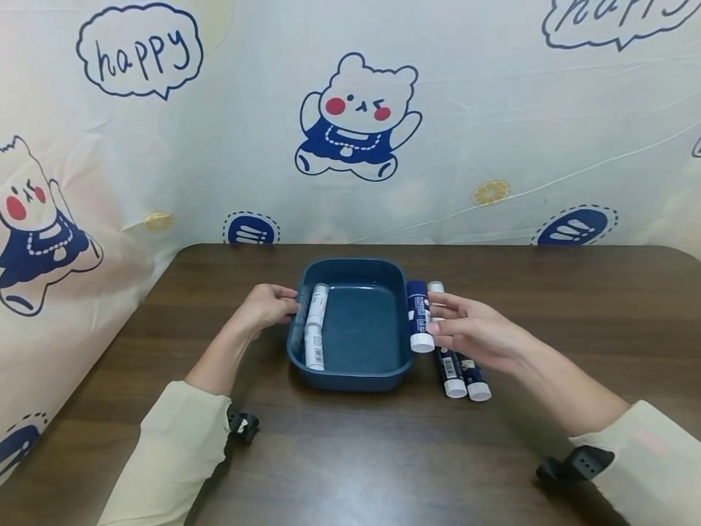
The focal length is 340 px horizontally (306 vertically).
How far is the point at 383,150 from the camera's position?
1.884 ft

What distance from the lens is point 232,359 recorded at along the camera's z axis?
0.363 metres

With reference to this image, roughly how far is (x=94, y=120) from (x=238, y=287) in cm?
36.2

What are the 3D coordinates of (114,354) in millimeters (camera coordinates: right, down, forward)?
(-357, 154, 493)

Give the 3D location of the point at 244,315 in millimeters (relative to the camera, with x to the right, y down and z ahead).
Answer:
(-123, 67, 388)

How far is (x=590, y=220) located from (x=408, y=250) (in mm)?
338

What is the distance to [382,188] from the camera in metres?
0.629

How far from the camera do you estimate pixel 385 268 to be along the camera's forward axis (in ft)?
1.891

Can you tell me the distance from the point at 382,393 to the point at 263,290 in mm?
212

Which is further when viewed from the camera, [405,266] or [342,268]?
[405,266]

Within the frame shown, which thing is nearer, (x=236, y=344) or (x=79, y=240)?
(x=236, y=344)

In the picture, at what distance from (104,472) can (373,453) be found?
0.287m

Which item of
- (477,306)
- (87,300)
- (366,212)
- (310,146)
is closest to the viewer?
(477,306)

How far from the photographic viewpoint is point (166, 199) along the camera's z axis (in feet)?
1.968

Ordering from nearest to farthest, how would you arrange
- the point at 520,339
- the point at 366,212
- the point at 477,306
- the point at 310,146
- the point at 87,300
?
the point at 520,339 < the point at 477,306 < the point at 87,300 < the point at 310,146 < the point at 366,212

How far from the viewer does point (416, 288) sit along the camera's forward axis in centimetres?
43.6

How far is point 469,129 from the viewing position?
1.783 ft

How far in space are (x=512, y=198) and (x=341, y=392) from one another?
0.480 m

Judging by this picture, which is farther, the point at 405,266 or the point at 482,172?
the point at 405,266

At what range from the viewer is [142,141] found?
51.3 centimetres

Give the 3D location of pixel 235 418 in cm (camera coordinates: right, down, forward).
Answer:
(-12.0, 18.0, 34.9)

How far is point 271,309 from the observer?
1.341 ft

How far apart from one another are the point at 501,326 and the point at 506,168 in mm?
354
